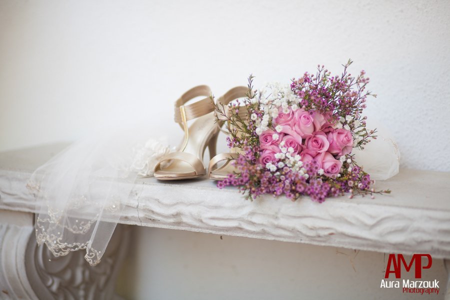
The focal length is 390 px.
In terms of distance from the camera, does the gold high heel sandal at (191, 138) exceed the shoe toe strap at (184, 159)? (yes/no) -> yes
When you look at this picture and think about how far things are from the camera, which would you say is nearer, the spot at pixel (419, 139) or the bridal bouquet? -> the bridal bouquet
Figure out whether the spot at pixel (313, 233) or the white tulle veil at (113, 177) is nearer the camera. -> the spot at pixel (313, 233)
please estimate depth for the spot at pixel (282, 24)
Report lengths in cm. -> about 90 centimeters
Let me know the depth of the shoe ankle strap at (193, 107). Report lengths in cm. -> about 77 centimeters
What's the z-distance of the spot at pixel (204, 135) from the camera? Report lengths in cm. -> about 82 centimeters
